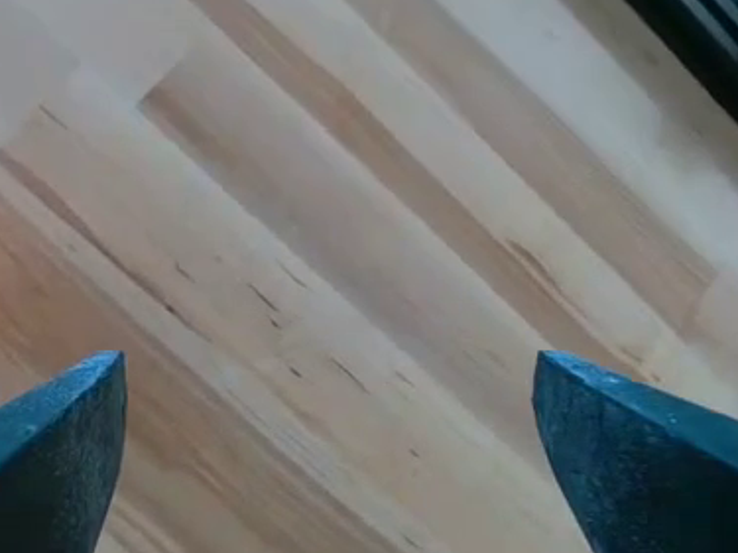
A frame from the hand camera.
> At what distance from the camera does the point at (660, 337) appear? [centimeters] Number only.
29.8
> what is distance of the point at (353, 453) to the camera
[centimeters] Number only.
24.3
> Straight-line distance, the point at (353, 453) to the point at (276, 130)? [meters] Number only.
0.125
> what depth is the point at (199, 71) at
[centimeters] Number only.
22.7
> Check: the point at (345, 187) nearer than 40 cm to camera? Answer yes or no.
yes
